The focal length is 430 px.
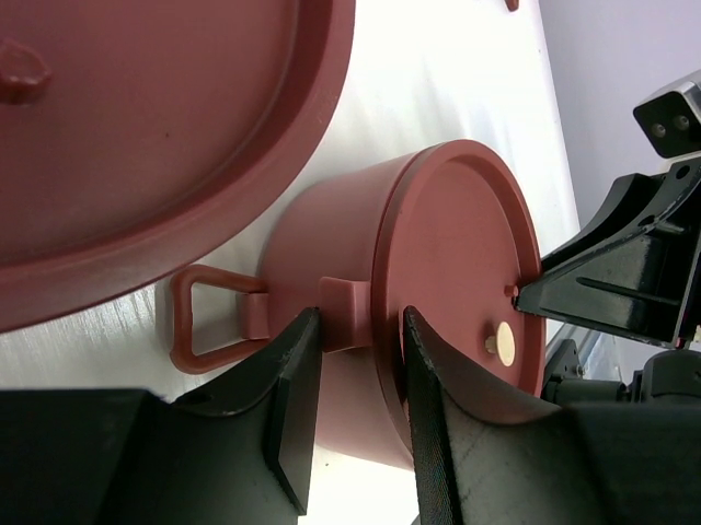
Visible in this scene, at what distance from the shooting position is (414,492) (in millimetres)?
250

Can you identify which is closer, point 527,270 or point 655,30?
point 527,270

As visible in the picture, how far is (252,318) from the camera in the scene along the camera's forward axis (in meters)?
0.169

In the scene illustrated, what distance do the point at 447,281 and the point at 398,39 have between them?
0.188 meters

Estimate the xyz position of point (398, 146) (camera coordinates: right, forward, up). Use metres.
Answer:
(0.027, 0.272, 0.075)

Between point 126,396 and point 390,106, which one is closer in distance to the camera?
point 126,396

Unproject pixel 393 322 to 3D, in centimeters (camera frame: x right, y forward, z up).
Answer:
(1.2, 13.7, -1.9)

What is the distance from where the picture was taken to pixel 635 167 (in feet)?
1.859

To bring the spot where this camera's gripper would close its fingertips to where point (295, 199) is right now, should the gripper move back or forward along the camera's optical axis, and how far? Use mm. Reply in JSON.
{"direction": "forward", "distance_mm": 49}

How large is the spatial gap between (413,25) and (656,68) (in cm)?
40.8

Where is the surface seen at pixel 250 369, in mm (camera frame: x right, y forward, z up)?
(-23, 91, -23)

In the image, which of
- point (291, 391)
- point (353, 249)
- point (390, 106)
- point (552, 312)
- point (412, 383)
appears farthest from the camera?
point (390, 106)

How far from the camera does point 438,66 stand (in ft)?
1.063

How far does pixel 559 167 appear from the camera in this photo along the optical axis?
54.4 cm

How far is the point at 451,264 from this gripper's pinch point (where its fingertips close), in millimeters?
58

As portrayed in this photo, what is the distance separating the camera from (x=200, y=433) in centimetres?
4.6

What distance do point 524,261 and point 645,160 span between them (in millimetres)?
452

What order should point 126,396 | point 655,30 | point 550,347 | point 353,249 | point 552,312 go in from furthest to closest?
point 655,30 → point 550,347 → point 552,312 → point 353,249 → point 126,396

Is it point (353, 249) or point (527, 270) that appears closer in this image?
point (353, 249)

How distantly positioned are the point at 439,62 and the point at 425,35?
23mm

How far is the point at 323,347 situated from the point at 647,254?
194 mm

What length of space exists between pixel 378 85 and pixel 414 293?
15.7 cm

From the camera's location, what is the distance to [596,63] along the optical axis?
55.9 cm

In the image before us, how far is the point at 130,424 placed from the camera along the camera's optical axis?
0.037 metres

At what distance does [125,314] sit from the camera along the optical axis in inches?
5.57

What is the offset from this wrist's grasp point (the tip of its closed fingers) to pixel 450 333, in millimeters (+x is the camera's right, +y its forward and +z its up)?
(39, 31, -10)

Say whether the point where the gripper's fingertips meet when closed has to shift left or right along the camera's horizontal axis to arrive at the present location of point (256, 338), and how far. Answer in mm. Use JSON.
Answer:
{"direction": "left", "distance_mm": 40}
